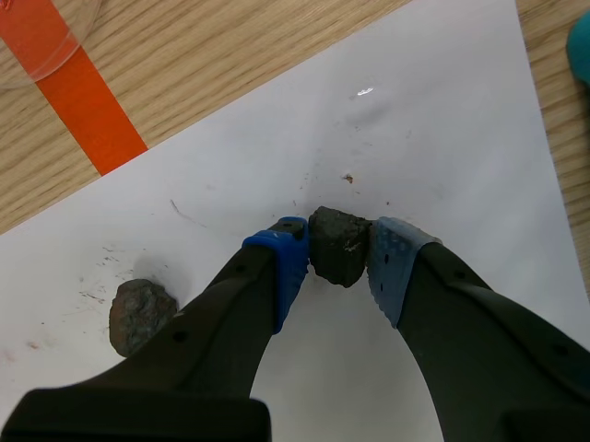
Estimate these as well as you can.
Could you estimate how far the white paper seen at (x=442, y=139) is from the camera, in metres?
0.114 metres
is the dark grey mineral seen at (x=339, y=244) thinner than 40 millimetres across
yes
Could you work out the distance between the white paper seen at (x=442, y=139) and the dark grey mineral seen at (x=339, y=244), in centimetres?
4.7 centimetres
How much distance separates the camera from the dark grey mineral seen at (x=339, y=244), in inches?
4.9 inches
